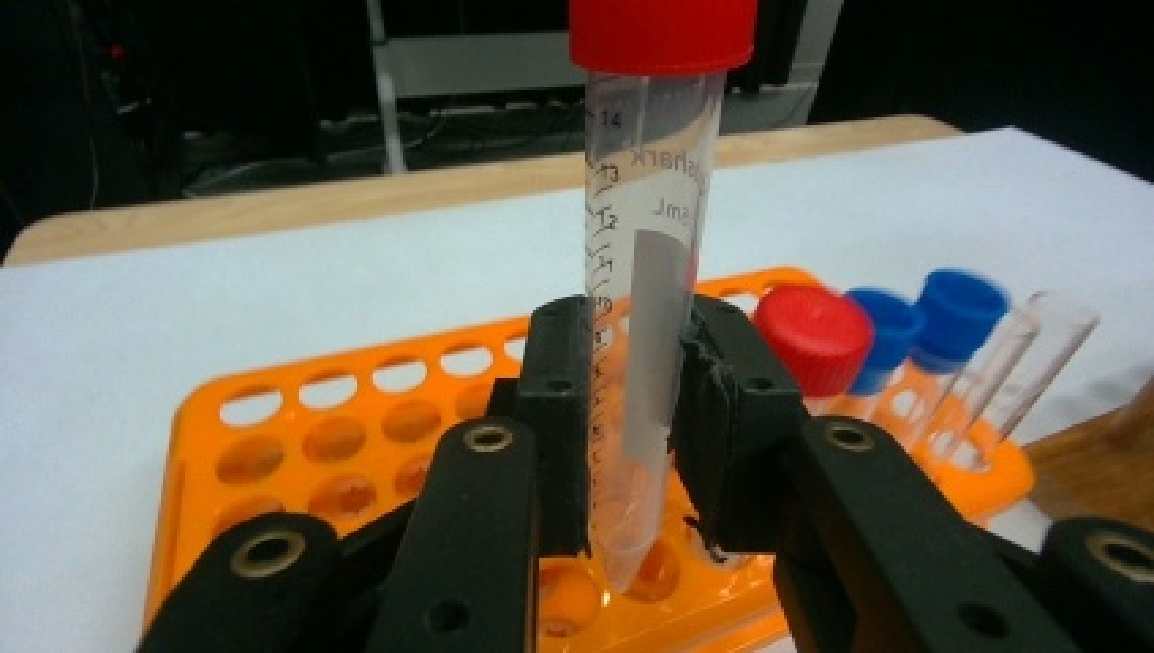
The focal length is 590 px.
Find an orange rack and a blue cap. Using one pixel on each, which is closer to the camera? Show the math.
Orange rack: pixel (306, 436), depth: about 17.5 cm
Blue cap: pixel (899, 319), depth: about 12.0 cm
Compare the depths: 12.0 < 17.5
Closer to the camera: blue cap
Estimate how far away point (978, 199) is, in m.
0.44
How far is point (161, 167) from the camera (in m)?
1.47
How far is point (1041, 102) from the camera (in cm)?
100.9
